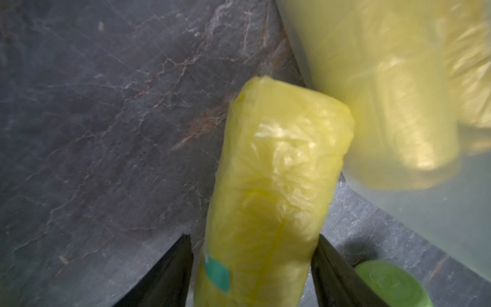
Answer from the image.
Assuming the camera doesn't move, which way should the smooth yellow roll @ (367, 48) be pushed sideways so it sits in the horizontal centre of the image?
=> left
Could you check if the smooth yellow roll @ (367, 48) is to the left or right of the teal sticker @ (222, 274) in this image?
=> right
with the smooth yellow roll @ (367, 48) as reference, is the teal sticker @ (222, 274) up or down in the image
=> down
